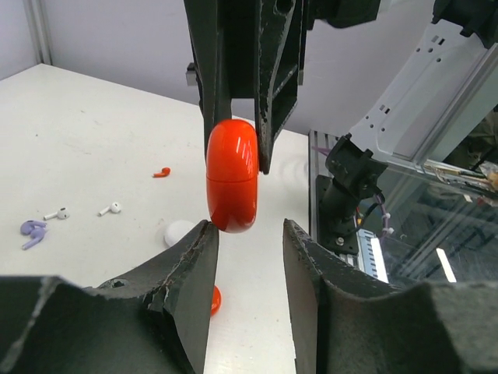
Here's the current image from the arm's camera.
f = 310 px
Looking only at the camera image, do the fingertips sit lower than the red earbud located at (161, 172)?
yes

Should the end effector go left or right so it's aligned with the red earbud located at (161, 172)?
left

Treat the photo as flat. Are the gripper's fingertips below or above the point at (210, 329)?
above

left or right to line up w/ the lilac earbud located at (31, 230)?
left

